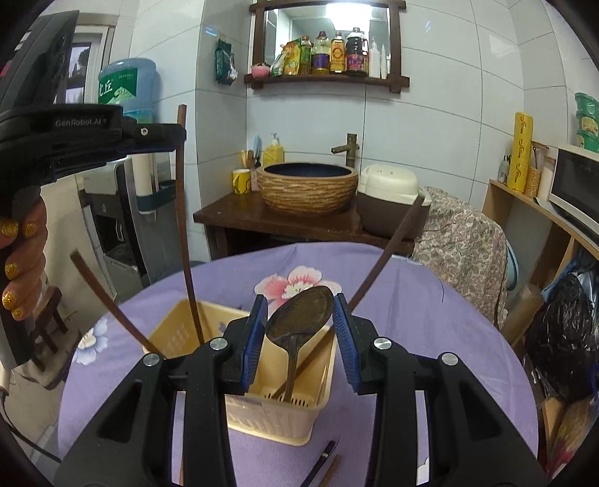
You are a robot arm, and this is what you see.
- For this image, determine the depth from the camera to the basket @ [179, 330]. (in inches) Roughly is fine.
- The depth is 7 inches.
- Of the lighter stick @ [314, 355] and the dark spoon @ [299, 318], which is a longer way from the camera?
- That would be the lighter stick.
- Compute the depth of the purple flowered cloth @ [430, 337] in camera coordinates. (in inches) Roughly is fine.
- Depth: 13 inches.
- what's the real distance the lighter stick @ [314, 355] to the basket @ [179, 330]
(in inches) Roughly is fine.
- That's roughly 5 inches.
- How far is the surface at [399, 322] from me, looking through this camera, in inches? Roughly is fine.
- It's about 14 inches away.
